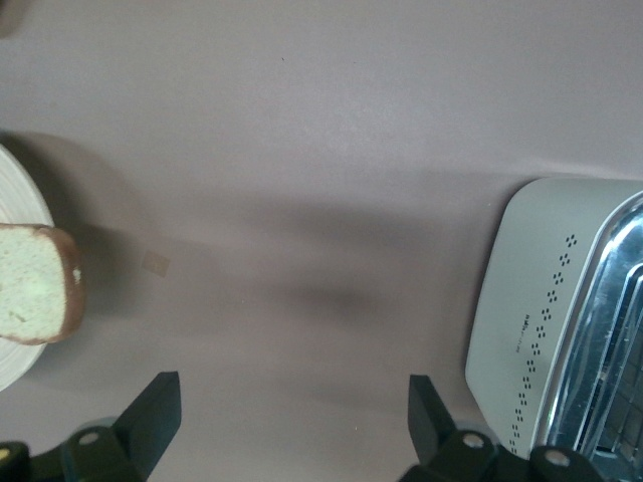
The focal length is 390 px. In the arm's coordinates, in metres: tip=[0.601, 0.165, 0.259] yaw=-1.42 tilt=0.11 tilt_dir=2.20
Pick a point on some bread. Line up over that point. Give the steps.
Bread: pixel (41, 273)
Spot straight below the gripper: (334, 257)
Offset right in the picture ~ -0.297 m
Offset up in the picture ~ -0.007 m
Picture right, in the arm's axes = (cos(yaw), sin(yaw)) = (cos(-1.42), sin(-1.42)) = (0.150, -0.989)
Picture up, in the arm's axes = (-sin(yaw), cos(yaw)) = (0.989, 0.150)
Move = offset right * picture right + offset up * picture up = -0.297 * (0.150, -0.989) + (-0.007) * (0.989, 0.150) = (-0.051, 0.293) m
Target = tip + move = (0.601, 0.165) + (-0.051, 0.293) = (0.550, 0.458) m
Length of the move = sqrt((-0.051)**2 + 0.293**2) = 0.297 m
Lined up to begin with (within 0.02 m)? 0.297 >= 0.02, so no
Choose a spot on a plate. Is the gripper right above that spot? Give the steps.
Plate: pixel (23, 206)
Spot straight below the gripper: (334, 257)
Offset right in the picture ~ -0.343 m
Offset up in the picture ~ 0.058 m
Picture right, in the arm's axes = (cos(yaw), sin(yaw)) = (cos(-1.42), sin(-1.42)) = (0.150, -0.989)
Picture up, in the arm's axes = (-sin(yaw), cos(yaw)) = (0.989, 0.150)
Move = offset right * picture right + offset up * picture up = -0.343 * (0.150, -0.989) + 0.058 * (0.989, 0.150) = (0.006, 0.348) m
Target = tip + move = (0.601, 0.165) + (0.006, 0.348) = (0.607, 0.513) m
Length of the move = sqrt(0.006**2 + 0.348**2) = 0.348 m
Lined up (within 0.02 m)? 0.348 >= 0.02, so no
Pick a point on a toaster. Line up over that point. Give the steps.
Toaster: pixel (555, 362)
Spot straight below the gripper: (334, 257)
Offset right in the picture ~ 0.152 m
Offset up in the picture ~ -0.033 m
Picture right, in the arm's axes = (cos(yaw), sin(yaw)) = (cos(-1.42), sin(-1.42)) = (0.150, -0.989)
Picture up, in the arm's axes = (-sin(yaw), cos(yaw)) = (0.989, 0.150)
Move = offset right * picture right + offset up * picture up = 0.152 * (0.150, -0.989) + (-0.033) * (0.989, 0.150) = (-0.010, -0.155) m
Target = tip + move = (0.601, 0.165) + (-0.010, -0.155) = (0.591, 0.010) m
Length of the move = sqrt((-0.010)**2 + (-0.155)**2) = 0.155 m
Lined up to begin with (within 0.02 m)? 0.155 >= 0.02, so no
